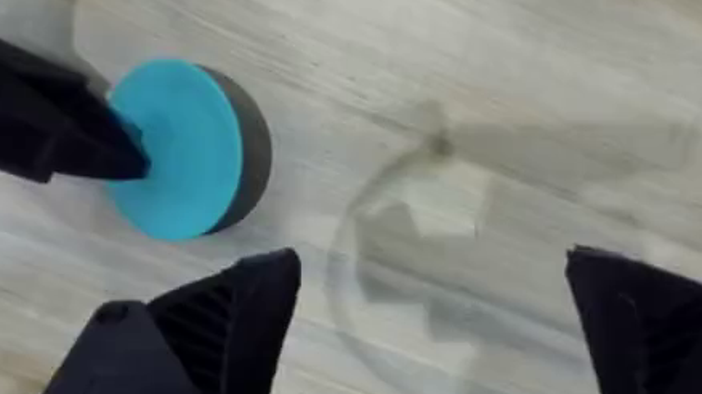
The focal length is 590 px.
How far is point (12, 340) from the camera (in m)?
0.41
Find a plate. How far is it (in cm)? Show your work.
Pixel: (185, 146)
Edges: (186, 238), (192, 62)
Span in the image = √((192 − 186)² + (238 − 62)²) = 176 px
True span ≈ 11.6 cm
Depth = focal length × true span / span in the image = 590 × 11.6 / 176 = 38.9 cm
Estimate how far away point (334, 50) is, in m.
0.39
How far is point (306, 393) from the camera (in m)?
0.42
